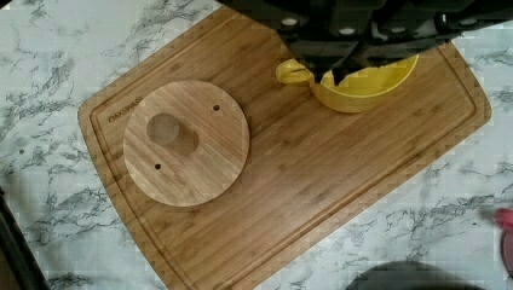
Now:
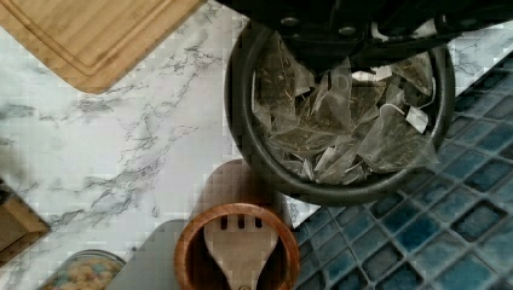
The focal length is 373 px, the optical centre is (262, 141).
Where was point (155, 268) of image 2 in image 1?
out of view
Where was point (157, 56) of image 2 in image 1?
[264, 286]
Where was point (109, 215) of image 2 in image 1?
out of view
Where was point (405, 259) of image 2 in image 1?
out of view
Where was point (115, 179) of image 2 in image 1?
out of view
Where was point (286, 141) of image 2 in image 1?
out of view
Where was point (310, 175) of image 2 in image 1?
out of view
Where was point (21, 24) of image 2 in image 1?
[154, 249]
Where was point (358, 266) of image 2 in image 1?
out of view
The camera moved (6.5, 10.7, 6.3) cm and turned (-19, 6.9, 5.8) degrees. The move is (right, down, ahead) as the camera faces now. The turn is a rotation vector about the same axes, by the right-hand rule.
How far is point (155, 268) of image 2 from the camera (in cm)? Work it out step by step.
Same point in image 1: out of view, so can't triangulate
Depth: about 30.5 cm
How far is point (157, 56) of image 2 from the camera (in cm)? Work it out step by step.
Same point in image 1: (264, 286)
Lens distortion: small
With the camera's turn undone = (264, 286) rotated by (19, -6.9, -5.8) degrees = (228, 157)
Shift in y = 157 - 56 = 101 px
Pixels from centre = 157 - 141 = 16 px
Depth = (focal length * move down - pixels from centre * move ahead) / shift = (373 * 10.7 - 16 * 6.3) / 101 = (3991.1 - 100.8) / 101 = 3890.3 / 101 = 38.5 cm
